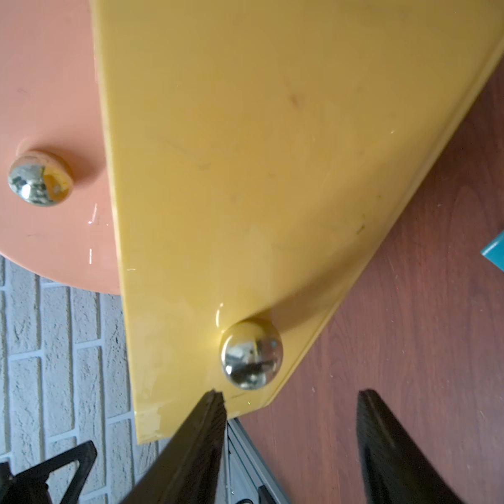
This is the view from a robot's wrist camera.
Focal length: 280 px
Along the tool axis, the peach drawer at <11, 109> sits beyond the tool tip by 8cm.
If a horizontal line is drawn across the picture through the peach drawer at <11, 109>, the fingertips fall below it.
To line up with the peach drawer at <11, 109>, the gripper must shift left.
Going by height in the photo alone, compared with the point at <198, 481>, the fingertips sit higher.
